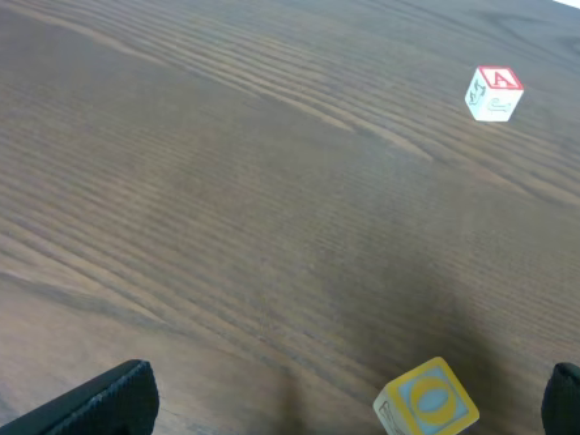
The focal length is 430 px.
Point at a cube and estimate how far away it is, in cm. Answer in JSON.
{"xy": [423, 405], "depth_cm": 17.0}
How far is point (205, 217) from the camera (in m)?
0.25
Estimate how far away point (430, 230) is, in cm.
26.5
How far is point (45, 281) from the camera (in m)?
0.21
